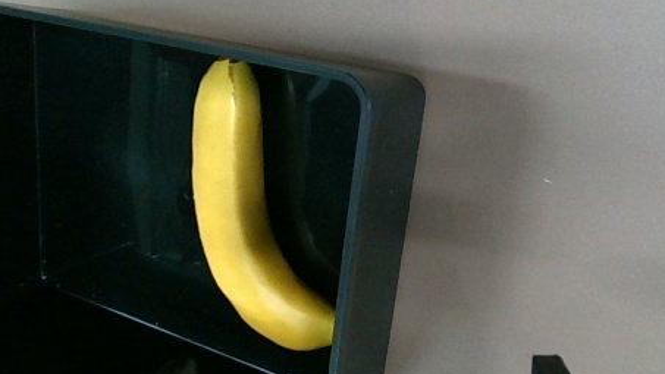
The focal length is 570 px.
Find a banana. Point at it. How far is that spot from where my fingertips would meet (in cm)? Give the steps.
Where the fingertips would meet: at (365, 367), depth ≈ 16.4 cm
Banana: at (254, 276), depth ≈ 33.6 cm
Ahead = object depth − fingertip depth = 33.6 − 16.4 = 17.2 cm
Right of the fingertips ≈ -7.7 cm
Down from the fingertips ≈ 0.9 cm
Distance = √(ahead² + right² + down²) = √(17.2² + (-7.7)² + 0.9²) = 18.9 cm
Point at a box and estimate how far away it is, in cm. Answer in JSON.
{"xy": [71, 283], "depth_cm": 44.9}
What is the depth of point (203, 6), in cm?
35.8
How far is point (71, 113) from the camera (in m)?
0.413
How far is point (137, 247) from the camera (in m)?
0.417
